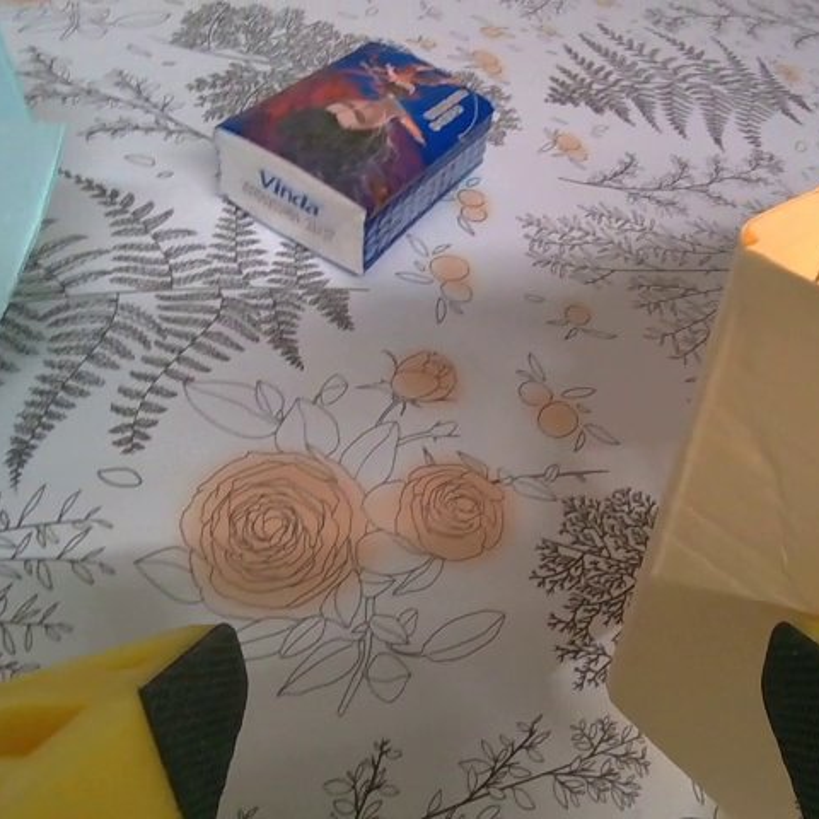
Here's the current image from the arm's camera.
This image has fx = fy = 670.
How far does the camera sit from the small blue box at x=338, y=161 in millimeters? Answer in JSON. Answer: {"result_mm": 181}
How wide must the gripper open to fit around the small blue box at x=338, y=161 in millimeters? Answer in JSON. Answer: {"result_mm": 53}
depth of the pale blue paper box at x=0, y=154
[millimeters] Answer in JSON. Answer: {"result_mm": 141}
